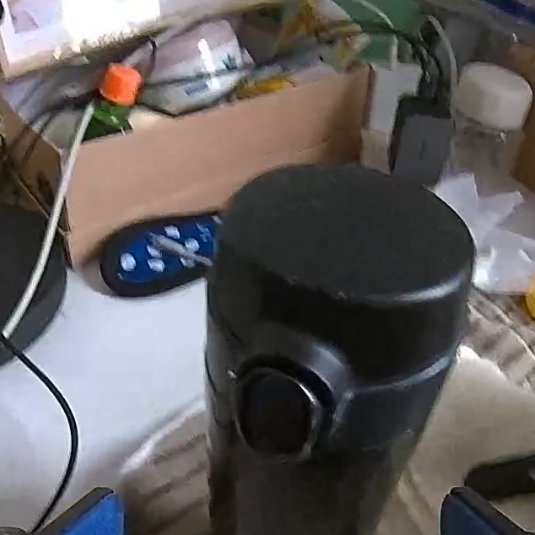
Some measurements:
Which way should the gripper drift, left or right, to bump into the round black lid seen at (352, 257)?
Right

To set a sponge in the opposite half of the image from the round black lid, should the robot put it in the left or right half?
Left

